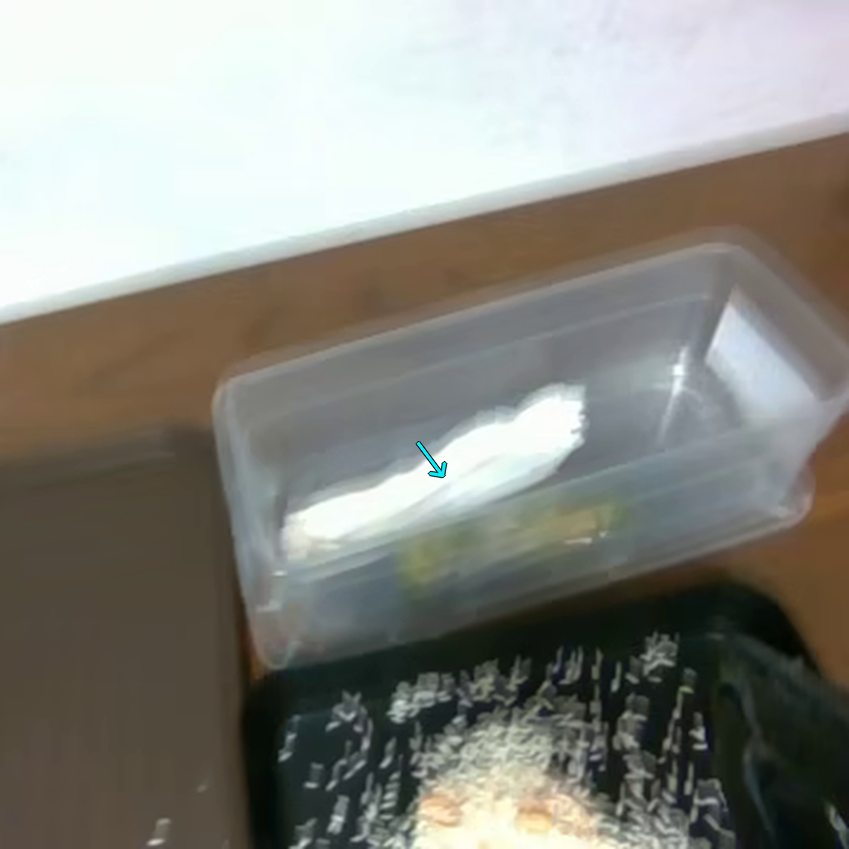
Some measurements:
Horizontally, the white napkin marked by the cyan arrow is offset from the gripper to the right.
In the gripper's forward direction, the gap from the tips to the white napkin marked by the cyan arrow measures 34 centimetres.
